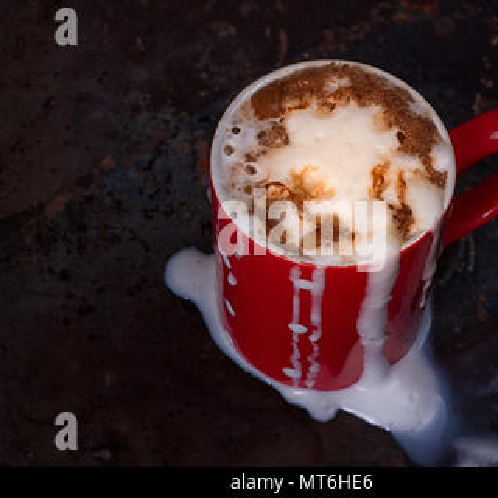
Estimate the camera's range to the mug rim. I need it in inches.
roughly 20.3 inches
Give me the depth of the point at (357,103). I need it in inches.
roughly 20.0 inches
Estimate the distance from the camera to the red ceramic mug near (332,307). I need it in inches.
roughly 19.6 inches
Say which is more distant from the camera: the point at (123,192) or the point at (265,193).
the point at (123,192)
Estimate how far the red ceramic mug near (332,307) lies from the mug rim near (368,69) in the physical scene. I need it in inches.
roughly 3.3 inches
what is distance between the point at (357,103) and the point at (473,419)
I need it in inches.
roughly 5.1 inches
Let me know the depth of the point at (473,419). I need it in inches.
roughly 21.9 inches
